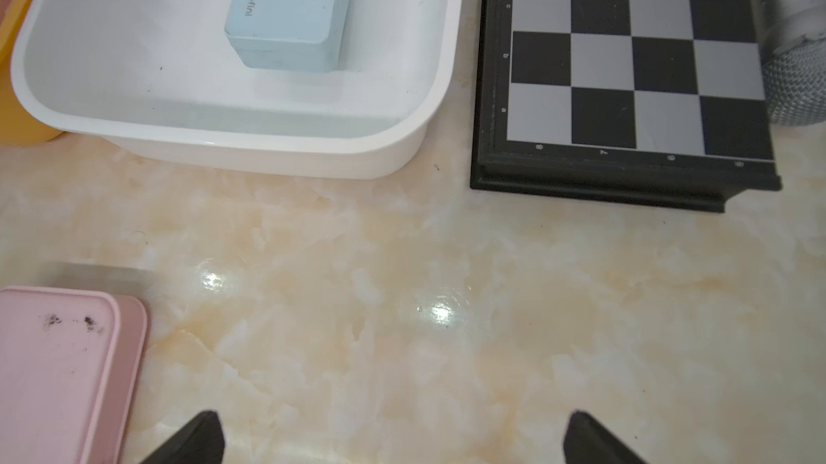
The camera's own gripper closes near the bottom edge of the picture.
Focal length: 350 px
tool-frame planar end effector move to the silver microphone: Right by 9.2 in; up by 2.8 in
the chessboard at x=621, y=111 left/right from fingers: Right by 5.1 in
Vertical gripper aim correction toward the chessboard (wrist cam): Up
